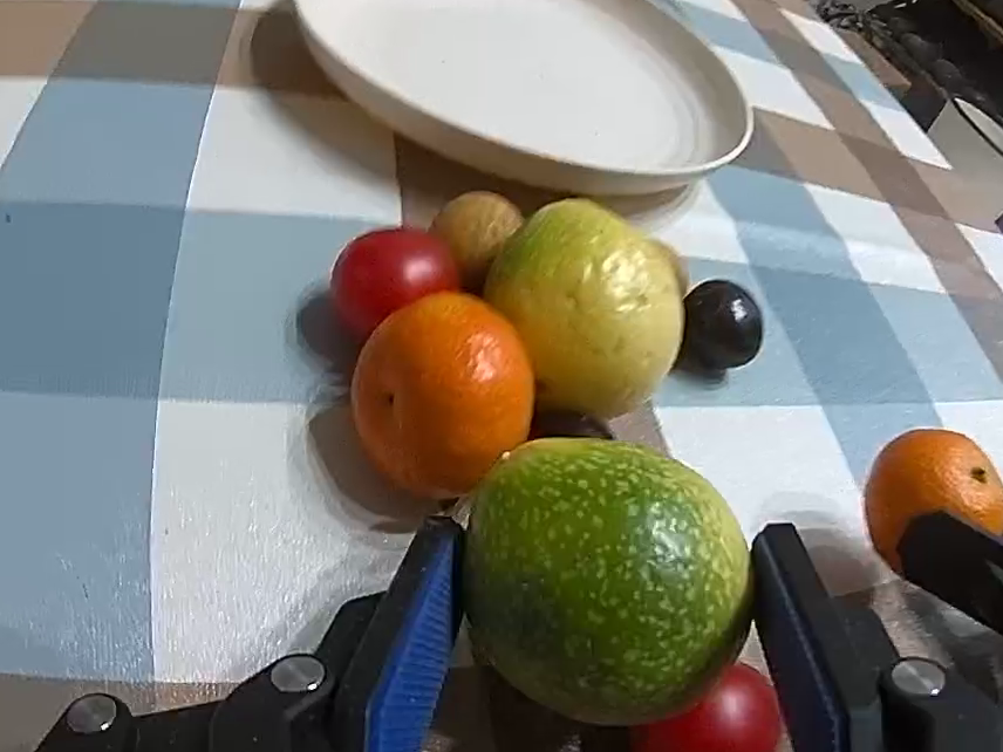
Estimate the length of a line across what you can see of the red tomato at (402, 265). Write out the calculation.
Real size ~ 3.0 cm
Edge pixels: (333, 302), (445, 243)
Size in the image = sqrt((445 - 333)**2 + (302 - 243)**2) = 127 px
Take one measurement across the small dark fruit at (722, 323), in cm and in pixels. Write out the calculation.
Real size ~ 2.7 cm
Edge pixels: (720, 371), (725, 280)
Size in the image = sqrt((725 - 720)**2 + (371 - 280)**2) = 91 px
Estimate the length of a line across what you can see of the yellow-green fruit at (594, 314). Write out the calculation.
Real size ~ 5.1 cm
Edge pixels: (541, 208), (639, 403)
Size in the image = sqrt((639 - 541)**2 + (403 - 208)**2) = 218 px
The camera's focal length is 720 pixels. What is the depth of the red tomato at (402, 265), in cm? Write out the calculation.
Depth = focal length * real size / size in the image = 720 * 3.0 / 127 = 17.0 cm
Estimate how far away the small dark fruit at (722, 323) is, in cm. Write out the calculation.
Depth = focal length * real size / size in the image = 720 * 2.7 / 91 = 21.4 cm
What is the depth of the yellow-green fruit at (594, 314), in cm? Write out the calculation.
Depth = focal length * real size / size in the image = 720 * 5.1 / 218 = 16.8 cm
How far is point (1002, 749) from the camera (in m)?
0.062
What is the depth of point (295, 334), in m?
0.170
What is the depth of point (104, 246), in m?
0.158
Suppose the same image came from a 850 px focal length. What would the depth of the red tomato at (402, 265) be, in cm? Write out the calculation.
Depth = focal length * real size / size in the image = 850 * 3.0 / 127 = 20.1 cm
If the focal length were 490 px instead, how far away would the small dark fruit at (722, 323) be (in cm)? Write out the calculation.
Depth = focal length * real size / size in the image = 490 * 2.7 / 91 = 14.5 cm
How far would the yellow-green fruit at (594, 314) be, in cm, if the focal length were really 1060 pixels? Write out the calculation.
Depth = focal length * real size / size in the image = 1060 * 5.1 / 218 = 24.8 cm
